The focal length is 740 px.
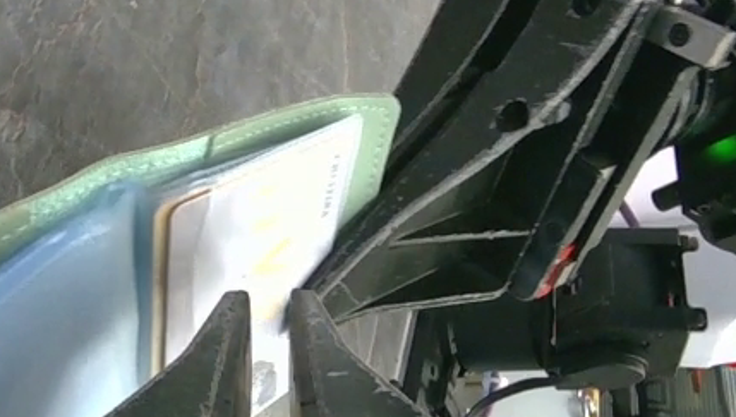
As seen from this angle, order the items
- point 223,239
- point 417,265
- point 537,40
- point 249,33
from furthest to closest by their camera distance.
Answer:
point 249,33 → point 417,265 → point 537,40 → point 223,239

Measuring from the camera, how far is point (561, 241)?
0.23 metres

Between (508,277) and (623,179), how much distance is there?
0.143 ft

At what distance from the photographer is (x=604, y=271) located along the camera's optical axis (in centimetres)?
43.8

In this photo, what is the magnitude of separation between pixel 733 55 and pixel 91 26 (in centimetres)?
21.8

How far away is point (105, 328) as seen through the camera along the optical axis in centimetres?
13.7

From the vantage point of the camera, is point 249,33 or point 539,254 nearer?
point 539,254

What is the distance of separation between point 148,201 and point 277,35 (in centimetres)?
24.0

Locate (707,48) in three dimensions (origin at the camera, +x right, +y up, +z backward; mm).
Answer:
(83, 40, -195)

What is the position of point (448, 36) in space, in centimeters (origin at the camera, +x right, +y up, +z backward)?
(2.2, 4.8, -21.0)

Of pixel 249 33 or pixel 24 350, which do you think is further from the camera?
pixel 249 33

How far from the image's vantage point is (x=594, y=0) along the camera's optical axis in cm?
19.7

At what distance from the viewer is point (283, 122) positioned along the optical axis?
15.9cm

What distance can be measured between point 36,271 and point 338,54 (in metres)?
0.32

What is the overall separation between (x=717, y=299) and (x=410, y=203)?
11.29 inches

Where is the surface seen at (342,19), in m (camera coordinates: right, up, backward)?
(-0.016, 0.110, -0.436)

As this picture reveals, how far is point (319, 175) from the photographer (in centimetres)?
17.2

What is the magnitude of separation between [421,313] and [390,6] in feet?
0.68

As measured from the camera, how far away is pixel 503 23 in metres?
0.21

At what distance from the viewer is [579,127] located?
210 mm

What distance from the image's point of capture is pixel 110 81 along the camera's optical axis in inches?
9.77

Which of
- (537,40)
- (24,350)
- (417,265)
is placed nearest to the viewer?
(24,350)

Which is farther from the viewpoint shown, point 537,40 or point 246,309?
point 537,40
